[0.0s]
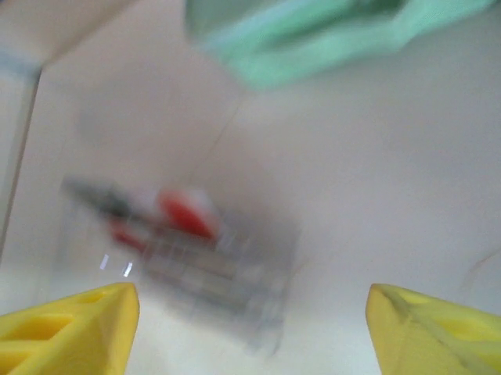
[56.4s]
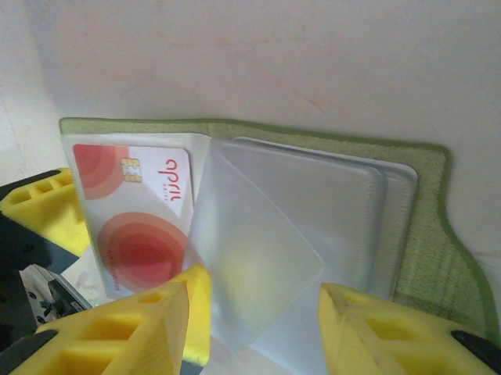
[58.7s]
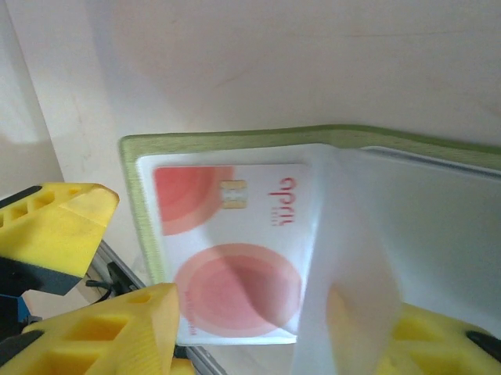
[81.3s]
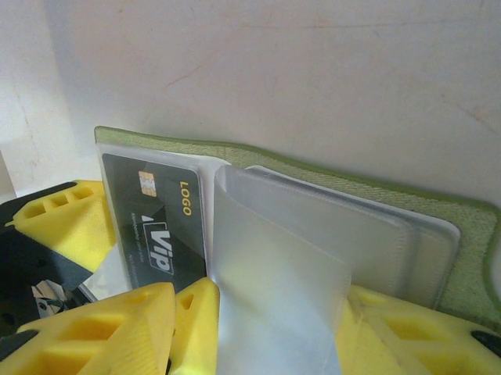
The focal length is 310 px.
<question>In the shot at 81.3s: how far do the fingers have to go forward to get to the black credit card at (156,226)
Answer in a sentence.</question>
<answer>That'd be 4.8 centimetres.</answer>
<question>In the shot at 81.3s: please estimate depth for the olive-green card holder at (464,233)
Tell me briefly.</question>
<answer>About 7.5 centimetres.</answer>
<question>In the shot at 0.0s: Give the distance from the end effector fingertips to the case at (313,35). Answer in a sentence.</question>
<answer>Distance is 20.6 centimetres.</answer>
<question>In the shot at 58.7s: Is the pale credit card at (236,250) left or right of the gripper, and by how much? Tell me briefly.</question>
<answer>About 0.7 centimetres to the left.</answer>
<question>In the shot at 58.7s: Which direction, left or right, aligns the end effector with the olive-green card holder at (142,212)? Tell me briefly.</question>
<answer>From what I can see, left.</answer>
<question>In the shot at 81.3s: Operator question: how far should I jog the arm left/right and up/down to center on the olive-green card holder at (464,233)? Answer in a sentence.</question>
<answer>Correction is 5.2 centimetres to the right and 2.8 centimetres up.</answer>
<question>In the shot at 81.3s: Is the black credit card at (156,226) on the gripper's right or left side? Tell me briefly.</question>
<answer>My answer: left.</answer>
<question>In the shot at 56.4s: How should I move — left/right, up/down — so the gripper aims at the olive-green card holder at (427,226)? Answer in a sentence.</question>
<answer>Move 4.9 centimetres to the right and 2.3 centimetres up.</answer>
